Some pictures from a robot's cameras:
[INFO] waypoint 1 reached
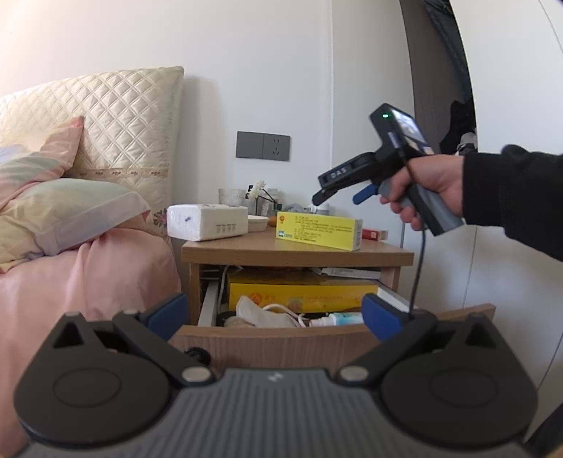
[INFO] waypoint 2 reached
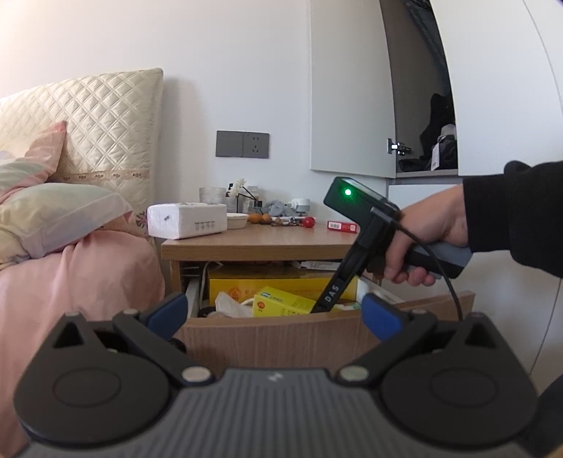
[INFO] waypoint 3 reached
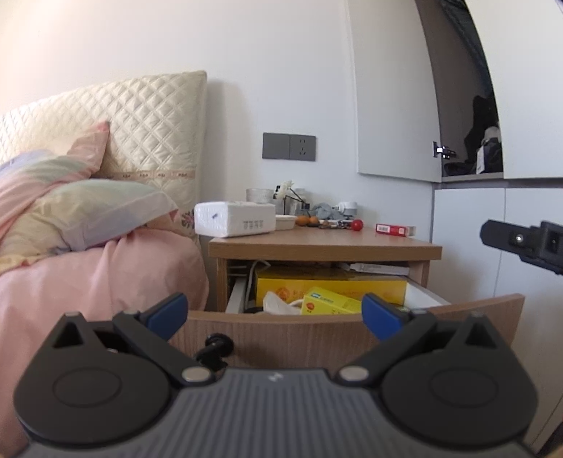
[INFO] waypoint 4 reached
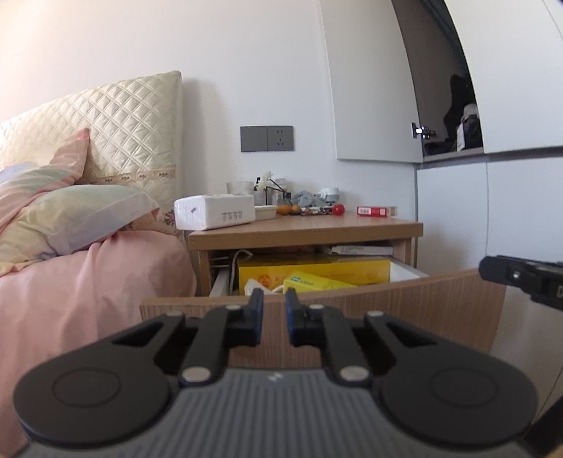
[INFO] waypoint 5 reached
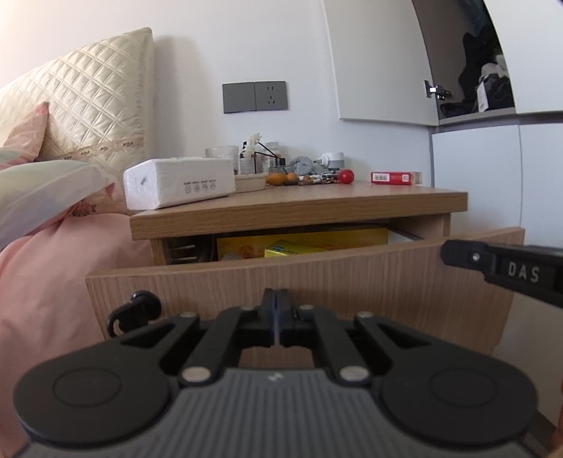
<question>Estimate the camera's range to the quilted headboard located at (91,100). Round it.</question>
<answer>about 47cm</answer>
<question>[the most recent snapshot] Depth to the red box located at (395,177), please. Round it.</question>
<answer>about 43cm</answer>
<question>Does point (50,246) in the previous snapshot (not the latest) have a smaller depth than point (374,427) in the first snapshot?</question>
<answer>no</answer>
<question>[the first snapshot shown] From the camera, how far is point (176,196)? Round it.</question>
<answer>about 79cm</answer>
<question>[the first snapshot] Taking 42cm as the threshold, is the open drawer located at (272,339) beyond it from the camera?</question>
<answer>no</answer>
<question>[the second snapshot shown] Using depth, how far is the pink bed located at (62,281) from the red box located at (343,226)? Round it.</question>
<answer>about 56cm</answer>
